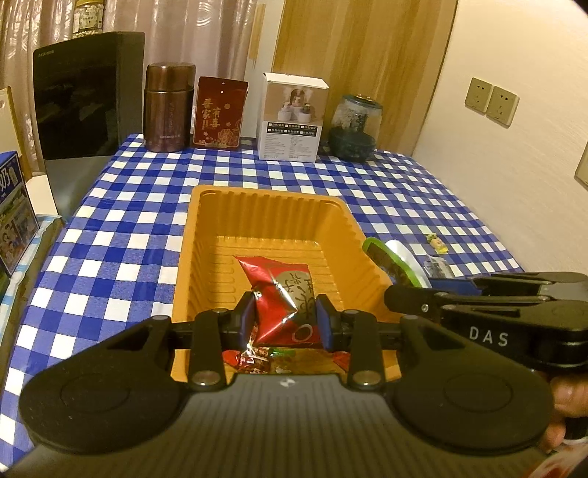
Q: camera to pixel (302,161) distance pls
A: 0.621 meters
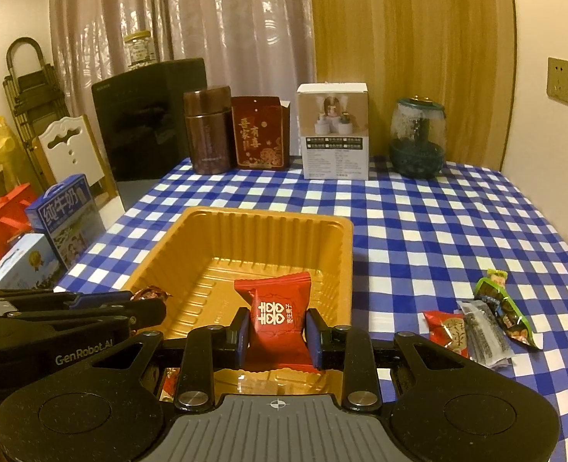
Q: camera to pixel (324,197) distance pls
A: 0.519 meters
